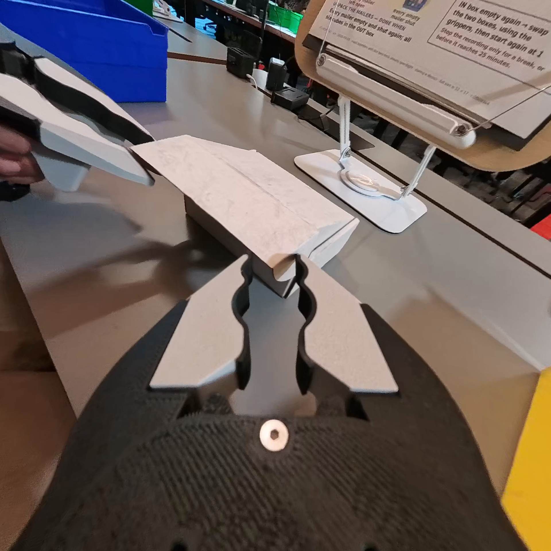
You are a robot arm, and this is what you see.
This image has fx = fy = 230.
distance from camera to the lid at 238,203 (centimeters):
16.9
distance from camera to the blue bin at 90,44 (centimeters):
31.4
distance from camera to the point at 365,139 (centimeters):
60.6
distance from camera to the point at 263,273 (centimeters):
22.4
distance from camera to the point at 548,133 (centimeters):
21.1
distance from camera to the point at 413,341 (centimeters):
23.1
